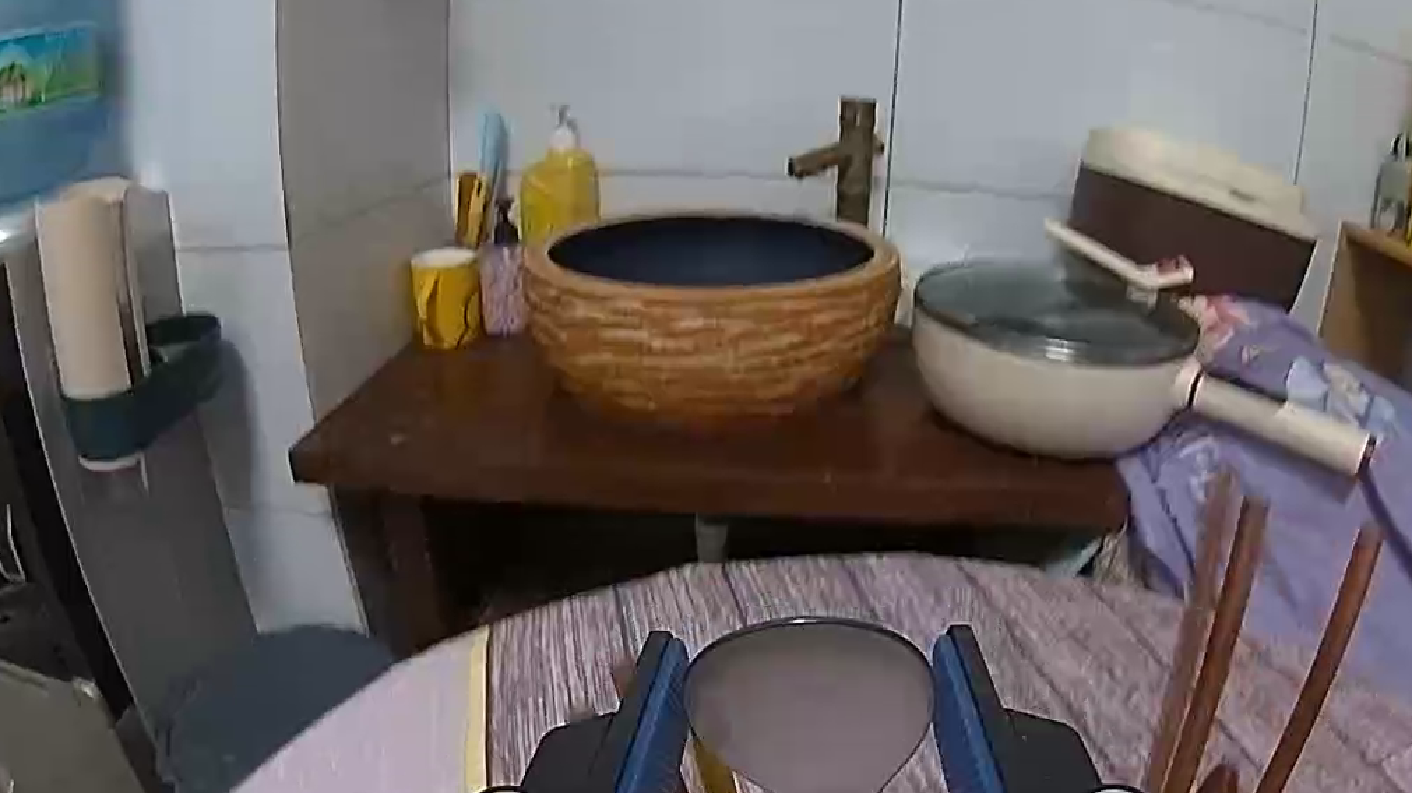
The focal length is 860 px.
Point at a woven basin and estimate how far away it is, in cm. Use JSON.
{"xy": [694, 319], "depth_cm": 69.8}
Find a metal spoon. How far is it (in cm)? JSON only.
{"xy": [819, 709], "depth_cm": 11.7}
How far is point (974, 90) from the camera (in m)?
1.02
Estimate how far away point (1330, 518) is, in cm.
66.6
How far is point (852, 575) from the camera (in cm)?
58.6
